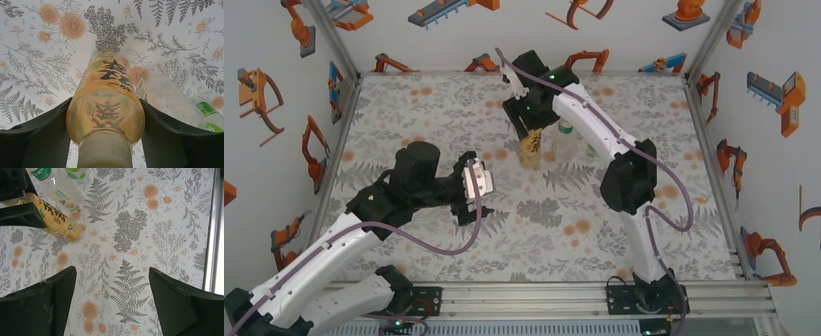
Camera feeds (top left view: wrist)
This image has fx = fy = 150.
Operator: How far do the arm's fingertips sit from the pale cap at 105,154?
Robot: Around 7.7 cm
